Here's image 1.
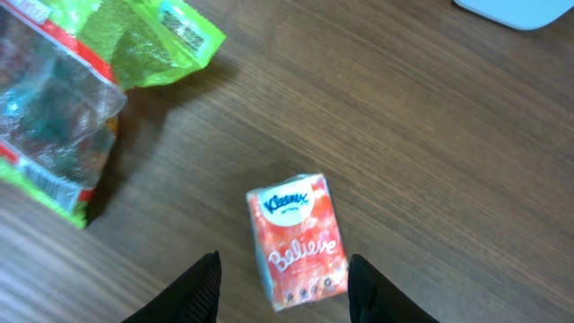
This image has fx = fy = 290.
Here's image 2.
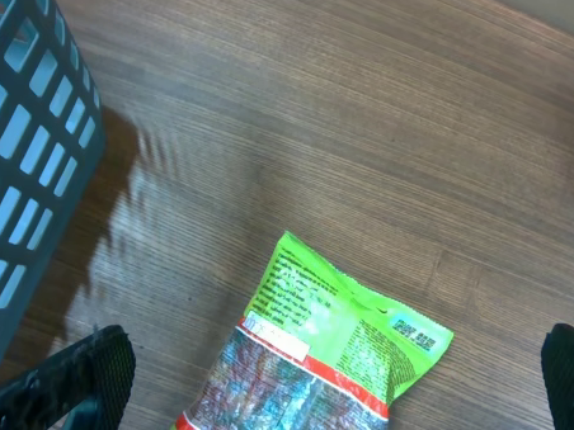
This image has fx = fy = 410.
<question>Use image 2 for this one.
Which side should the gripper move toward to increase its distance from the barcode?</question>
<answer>left</answer>
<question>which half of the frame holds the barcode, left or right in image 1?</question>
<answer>left</answer>
